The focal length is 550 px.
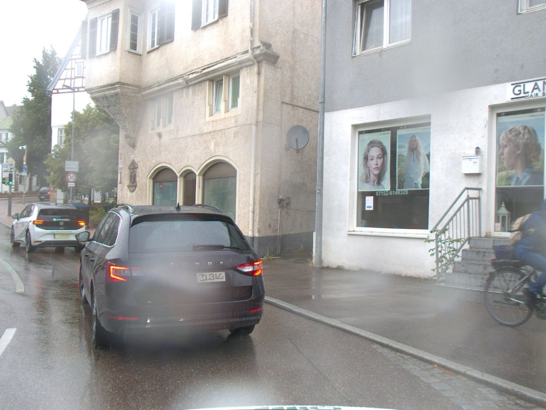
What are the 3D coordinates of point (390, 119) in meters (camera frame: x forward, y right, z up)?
(12.13, 2.59, 1.79)

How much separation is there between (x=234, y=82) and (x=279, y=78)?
71.3 inches

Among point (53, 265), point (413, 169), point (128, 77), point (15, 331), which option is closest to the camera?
point (15, 331)

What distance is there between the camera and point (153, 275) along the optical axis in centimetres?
506

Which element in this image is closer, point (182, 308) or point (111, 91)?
point (182, 308)

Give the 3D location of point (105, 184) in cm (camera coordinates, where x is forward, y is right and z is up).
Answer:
(3194, -971, 113)

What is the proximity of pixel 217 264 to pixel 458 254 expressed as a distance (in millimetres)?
5903

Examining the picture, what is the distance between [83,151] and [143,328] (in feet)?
121

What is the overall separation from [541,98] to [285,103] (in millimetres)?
7831

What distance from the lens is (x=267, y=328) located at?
5351 millimetres

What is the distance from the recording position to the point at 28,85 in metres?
72.0

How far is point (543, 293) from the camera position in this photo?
6.68 m

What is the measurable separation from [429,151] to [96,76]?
14552 mm

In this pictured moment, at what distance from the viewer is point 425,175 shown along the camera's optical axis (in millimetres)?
11598

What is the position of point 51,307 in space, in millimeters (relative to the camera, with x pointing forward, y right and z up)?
(16938, -6830, -3007)

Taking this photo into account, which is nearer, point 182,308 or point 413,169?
point 182,308

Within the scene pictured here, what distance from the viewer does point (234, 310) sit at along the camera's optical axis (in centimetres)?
534

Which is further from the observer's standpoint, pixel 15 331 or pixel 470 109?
pixel 470 109

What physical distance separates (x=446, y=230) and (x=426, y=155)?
2190 millimetres

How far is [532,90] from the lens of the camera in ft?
32.2

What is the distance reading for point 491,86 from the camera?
10314 mm

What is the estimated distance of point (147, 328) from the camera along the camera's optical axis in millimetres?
4964

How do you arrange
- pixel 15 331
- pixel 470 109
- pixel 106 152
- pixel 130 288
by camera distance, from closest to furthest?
pixel 130 288 < pixel 15 331 < pixel 470 109 < pixel 106 152
